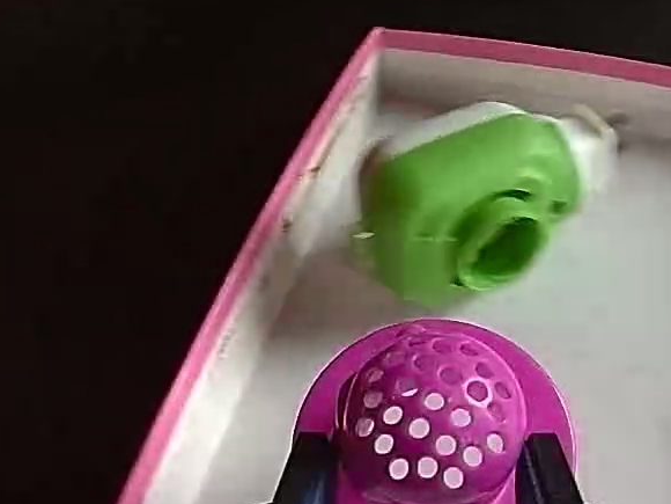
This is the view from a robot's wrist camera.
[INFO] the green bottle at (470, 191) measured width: 0.051 m
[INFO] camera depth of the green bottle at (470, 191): 0.182 m
